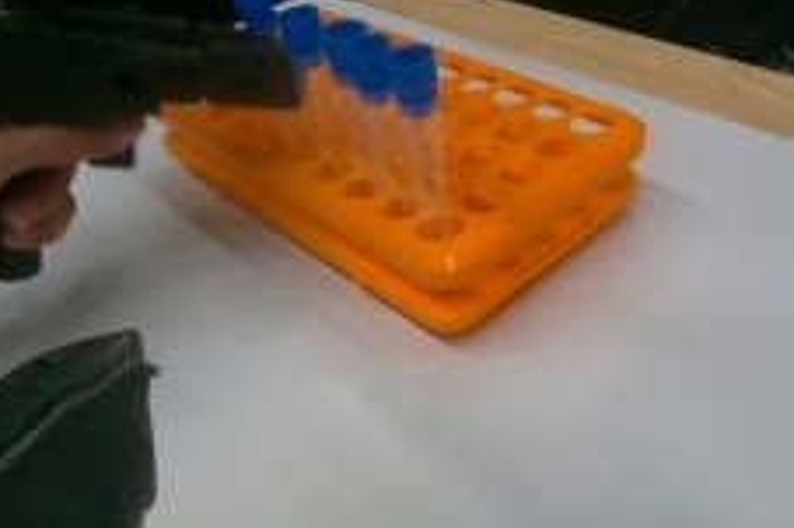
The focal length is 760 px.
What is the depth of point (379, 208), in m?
0.297
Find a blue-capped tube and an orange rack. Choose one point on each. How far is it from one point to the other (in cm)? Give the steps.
Blue-capped tube: at (410, 64), depth ≈ 23.5 cm
Orange rack: at (543, 148), depth ≈ 32.1 cm
Offset in the image plane ≈ 5.3 cm
Depth offset = 32.1 - 23.5 = 8.6 cm
Straight-line distance = √(offset in the image plane² + depth offset²) = √(5.3² + 8.6²) = 10.1 cm
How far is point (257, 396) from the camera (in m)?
0.299
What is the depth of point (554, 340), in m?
0.301
